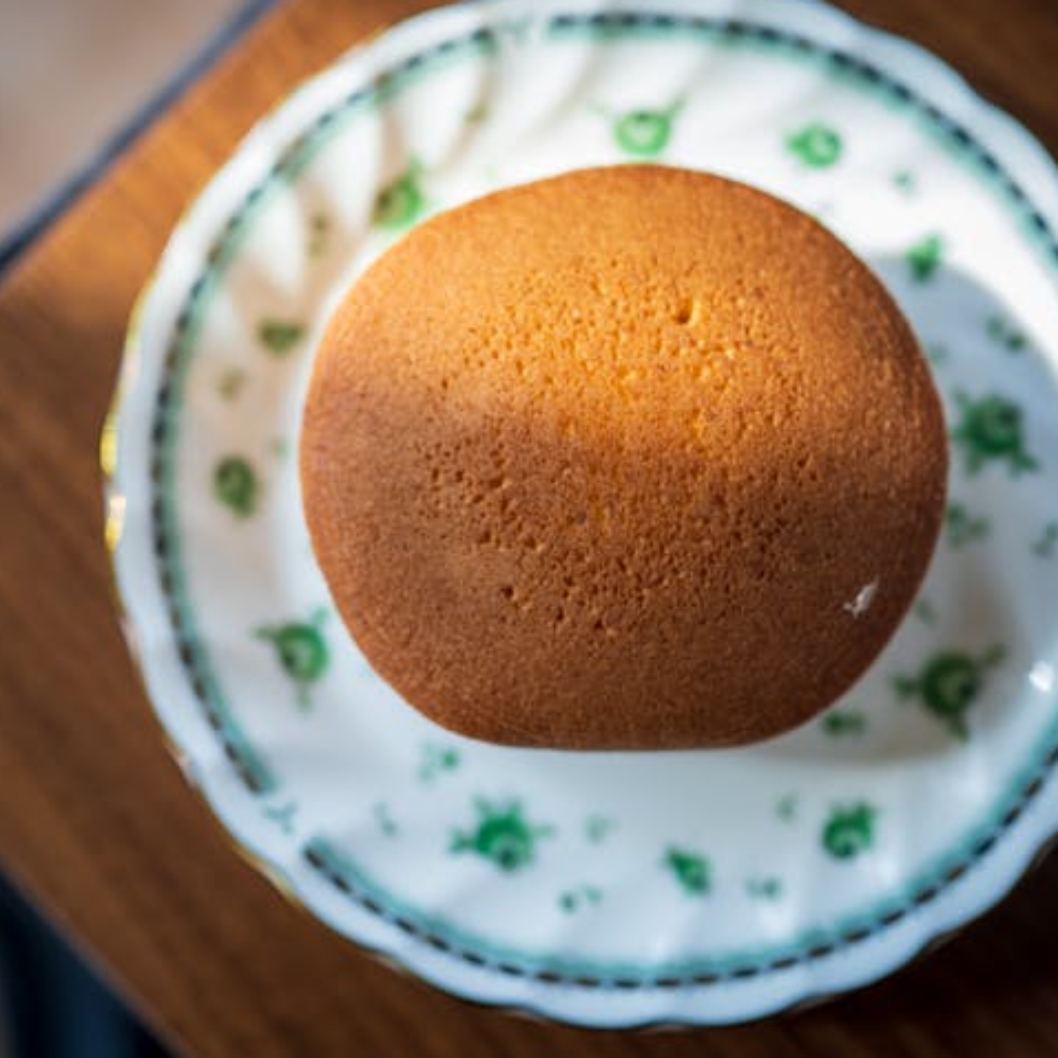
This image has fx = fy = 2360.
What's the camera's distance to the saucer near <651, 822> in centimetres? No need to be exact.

35 cm

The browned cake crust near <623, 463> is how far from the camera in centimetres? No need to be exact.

32 cm

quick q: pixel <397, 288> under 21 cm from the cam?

nope

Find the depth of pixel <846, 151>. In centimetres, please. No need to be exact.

35 cm

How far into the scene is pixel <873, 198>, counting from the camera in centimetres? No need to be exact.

35 cm

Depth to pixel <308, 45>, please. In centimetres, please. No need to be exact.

37 cm

